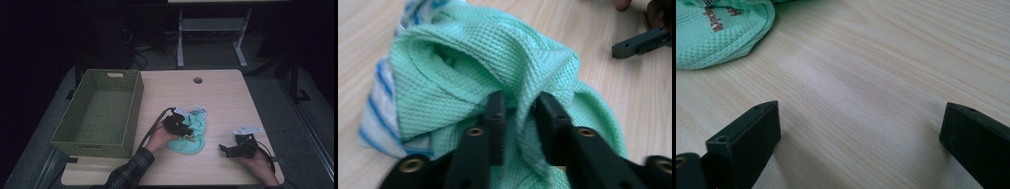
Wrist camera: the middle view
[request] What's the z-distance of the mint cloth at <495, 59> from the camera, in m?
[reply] 0.096 m
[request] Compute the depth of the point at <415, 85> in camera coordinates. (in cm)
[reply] 9.0 cm
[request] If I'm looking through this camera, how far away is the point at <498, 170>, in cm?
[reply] 9.0 cm
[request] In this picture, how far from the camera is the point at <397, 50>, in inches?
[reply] 3.7 in
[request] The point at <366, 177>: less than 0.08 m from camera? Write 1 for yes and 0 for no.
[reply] 0
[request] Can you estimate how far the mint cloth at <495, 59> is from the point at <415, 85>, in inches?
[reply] 1.8 in
